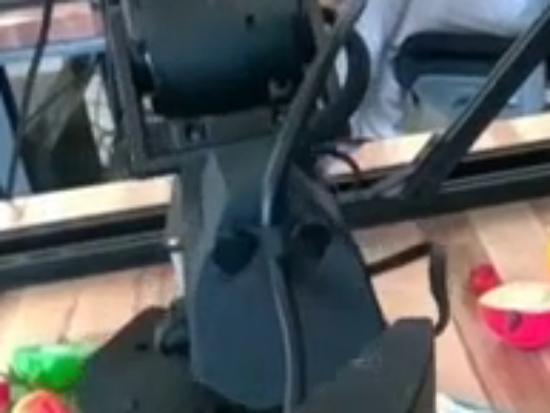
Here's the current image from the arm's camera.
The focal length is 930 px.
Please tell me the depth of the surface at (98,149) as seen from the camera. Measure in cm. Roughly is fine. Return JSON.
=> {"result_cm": 274}
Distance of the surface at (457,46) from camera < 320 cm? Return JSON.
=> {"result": true}
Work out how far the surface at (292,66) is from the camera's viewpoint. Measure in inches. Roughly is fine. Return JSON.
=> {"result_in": 13}
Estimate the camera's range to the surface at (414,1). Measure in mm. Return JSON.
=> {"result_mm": 2148}
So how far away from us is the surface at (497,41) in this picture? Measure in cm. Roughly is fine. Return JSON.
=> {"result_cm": 211}
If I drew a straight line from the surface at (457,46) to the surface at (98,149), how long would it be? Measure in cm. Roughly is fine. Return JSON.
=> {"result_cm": 111}
